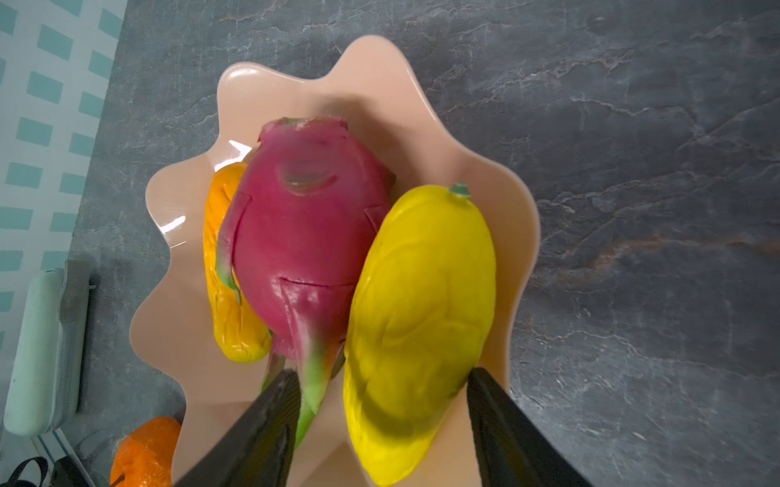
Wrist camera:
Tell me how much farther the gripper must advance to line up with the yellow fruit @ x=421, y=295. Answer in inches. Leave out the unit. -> 0.3
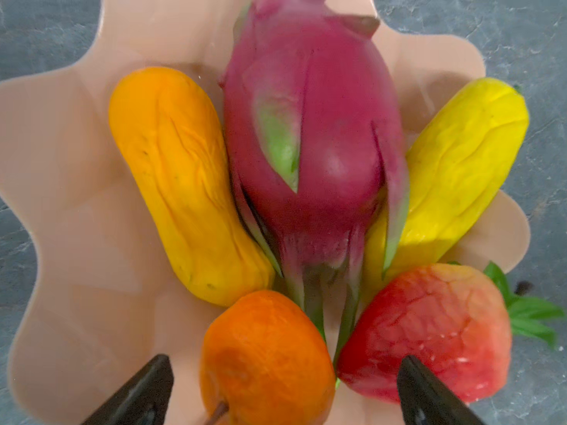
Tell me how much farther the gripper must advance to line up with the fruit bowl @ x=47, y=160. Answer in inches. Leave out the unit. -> 2.0
